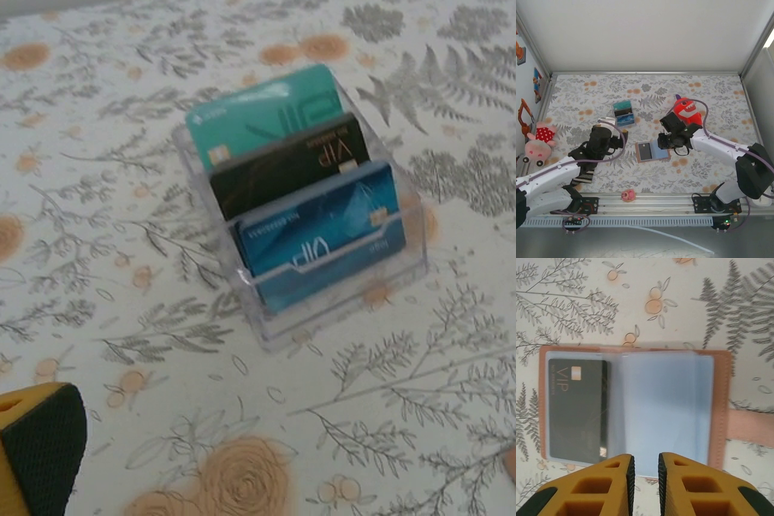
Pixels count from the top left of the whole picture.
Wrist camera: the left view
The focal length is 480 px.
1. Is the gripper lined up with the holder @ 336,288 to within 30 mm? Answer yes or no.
no
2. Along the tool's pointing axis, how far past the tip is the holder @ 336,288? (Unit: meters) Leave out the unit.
0.155
